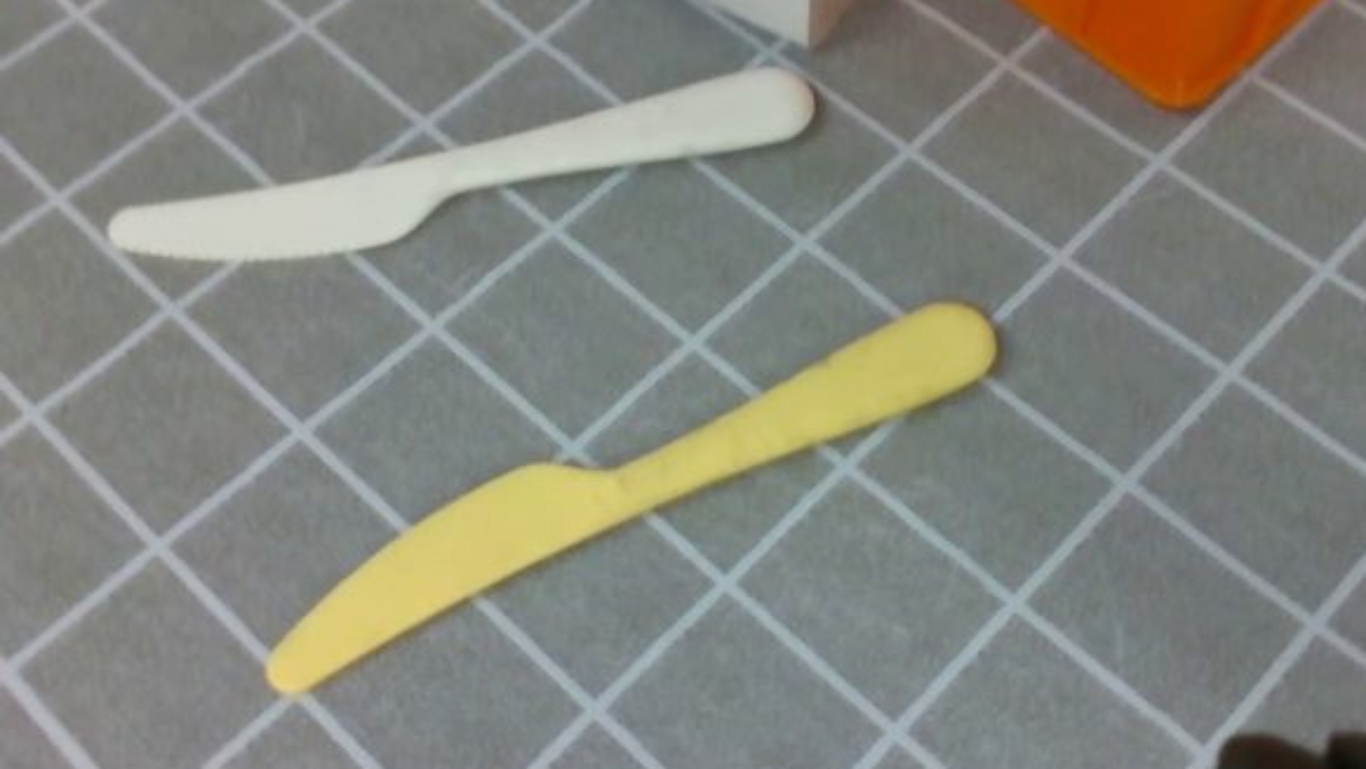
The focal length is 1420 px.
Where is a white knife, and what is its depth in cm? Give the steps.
Pixel: (358, 210)
Edge pixels: (137, 252), (811, 103)
Size in pixels = √((811 − 137)² + (252 − 103)²) = 690 px
Physical size ≈ 17.4 cm
Depth = focal length × physical size / size in pixels = 1420 × 17.4 / 690 = 35.8 cm
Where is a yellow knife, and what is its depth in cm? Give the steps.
Pixel: (534, 511)
Edge pixels: (287, 636), (981, 317)
Size in pixels = √((981 − 287)² + (636 − 317)²) = 764 px
Physical size ≈ 17.3 cm
Depth = focal length × physical size / size in pixels = 1420 × 17.3 / 764 = 32.2 cm
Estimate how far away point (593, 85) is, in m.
0.380
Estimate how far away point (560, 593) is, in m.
0.313
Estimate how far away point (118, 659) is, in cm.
30.8
